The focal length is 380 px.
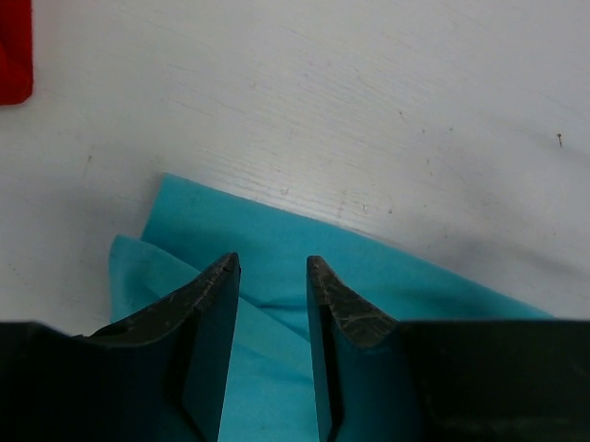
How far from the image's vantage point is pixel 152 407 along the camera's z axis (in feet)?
0.21

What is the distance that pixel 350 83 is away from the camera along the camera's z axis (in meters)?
0.22

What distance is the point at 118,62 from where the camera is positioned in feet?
0.62

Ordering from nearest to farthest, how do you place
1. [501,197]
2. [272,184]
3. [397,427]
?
[397,427] < [272,184] < [501,197]

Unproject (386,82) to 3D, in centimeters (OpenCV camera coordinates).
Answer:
(5.6, -8.4, 22.9)

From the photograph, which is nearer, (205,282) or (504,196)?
(205,282)

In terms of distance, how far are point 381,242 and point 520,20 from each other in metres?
0.18

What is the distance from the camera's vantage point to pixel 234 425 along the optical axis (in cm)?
21.0

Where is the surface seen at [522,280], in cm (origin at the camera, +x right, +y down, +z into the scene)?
(15.7, 4.1, 26.3)

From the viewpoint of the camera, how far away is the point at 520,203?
0.26 m

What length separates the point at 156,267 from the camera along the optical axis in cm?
17.3

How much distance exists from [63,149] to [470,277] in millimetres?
252

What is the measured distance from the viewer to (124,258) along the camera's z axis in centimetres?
17.2

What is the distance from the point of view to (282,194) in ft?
0.70

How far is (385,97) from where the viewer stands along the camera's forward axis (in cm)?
22.9

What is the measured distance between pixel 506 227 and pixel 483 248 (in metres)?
0.02

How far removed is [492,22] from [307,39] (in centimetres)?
12.9

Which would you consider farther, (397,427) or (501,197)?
(501,197)

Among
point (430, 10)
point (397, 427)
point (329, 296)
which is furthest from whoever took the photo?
point (430, 10)

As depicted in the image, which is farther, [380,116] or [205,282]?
[380,116]

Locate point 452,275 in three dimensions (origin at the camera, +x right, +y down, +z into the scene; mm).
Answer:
(99, 34, 240)

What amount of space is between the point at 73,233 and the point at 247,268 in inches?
3.55

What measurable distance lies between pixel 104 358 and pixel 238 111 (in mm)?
178
